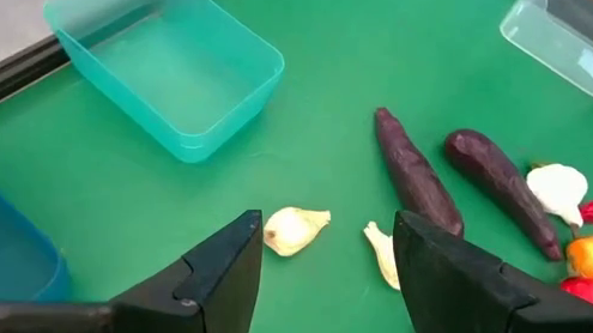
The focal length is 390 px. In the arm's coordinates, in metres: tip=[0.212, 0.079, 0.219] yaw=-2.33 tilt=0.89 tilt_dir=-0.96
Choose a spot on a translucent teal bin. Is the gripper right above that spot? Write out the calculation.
Translucent teal bin: pixel (165, 55)
Spot straight below the gripper: (233, 323)
Error right in the image ≈ -0.085 m
Error up in the image ≈ 0.253 m
Image right, in the arm's axes = (cos(yaw), sin(yaw)) = (cos(-2.33), sin(-2.33)) = (-0.688, -0.725)
Image up, in the arm's axes = (-sin(yaw), cos(yaw)) = (0.725, -0.688)
Move = error right · image right + error up · image up = -0.085 · (-0.688, -0.725) + 0.253 · (0.725, -0.688) = (0.242, -0.112) m
Target = tip + move = (0.212, 0.079) + (0.242, -0.112) = (0.454, -0.033) m
Length of the move = √(0.242² + (-0.112)²) = 0.267 m
Lined up (within 0.02 m)? 0.267 ≥ 0.02, so no
